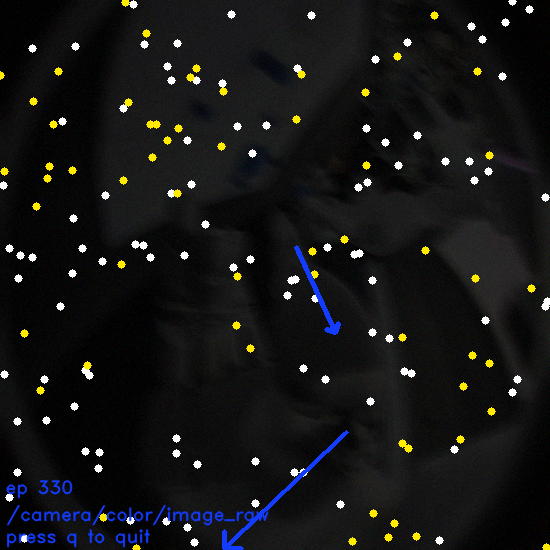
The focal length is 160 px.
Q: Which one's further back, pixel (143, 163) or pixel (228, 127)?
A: Pixel (228, 127) lies farther out.
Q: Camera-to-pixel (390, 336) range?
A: About 1546 millimetres from the camera.
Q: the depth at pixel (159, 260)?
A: 245 millimetres, roughly.
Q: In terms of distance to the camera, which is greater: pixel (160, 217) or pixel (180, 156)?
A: I'd go with pixel (160, 217).
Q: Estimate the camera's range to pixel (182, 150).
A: It's roughly 129 millimetres from the lens.
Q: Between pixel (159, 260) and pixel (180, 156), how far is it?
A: They're about 178 millimetres apart.
